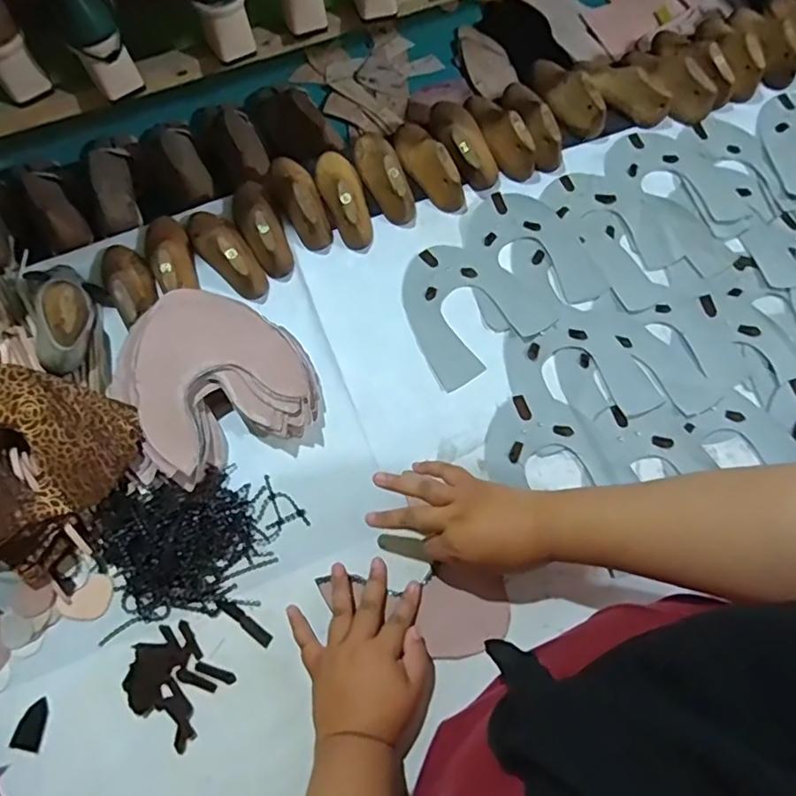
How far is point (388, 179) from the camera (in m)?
0.685
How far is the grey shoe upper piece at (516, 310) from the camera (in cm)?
67.3
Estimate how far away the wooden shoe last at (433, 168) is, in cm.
71.2
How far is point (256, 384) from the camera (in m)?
0.586
